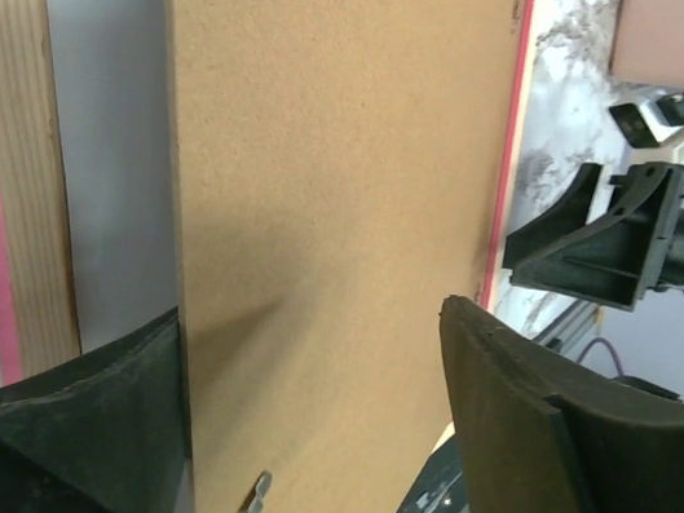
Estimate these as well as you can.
(1) Length of the straight line joining the point at x=179, y=66 and the panel at pixel x=336, y=188 in metres? Leave out the unit.
Solution: 0.078
(2) Does the camera see the panel at pixel x=336, y=188 from a shorter distance than the point at x=477, y=252? (Y/N)
Solution: Y
(3) Range to the point at x=179, y=66 in metres? Leave out the unit.
Solution: 0.101
(4) Which sits further from the lens, the point at x=220, y=226 or the point at x=281, y=222?
Solution: point at x=281, y=222
(5) What depth would a depth sensor at the camera report for the point at x=171, y=371 in metres? Leave out the unit.
Solution: 0.111
(6) In this picture, how far from the camera is the point at x=499, y=76 in metres? Leave out the unit.
Solution: 0.329
(7) If I drew a straight line from the point at x=499, y=76 to the point at x=281, y=222, how long would it be in metres? Leave out the unit.
Solution: 0.246
(8) What's the as-the-crow-flies distance from the point at x=171, y=371 to the point at x=220, y=226 in metres? Leave out the unit.
Solution: 0.035
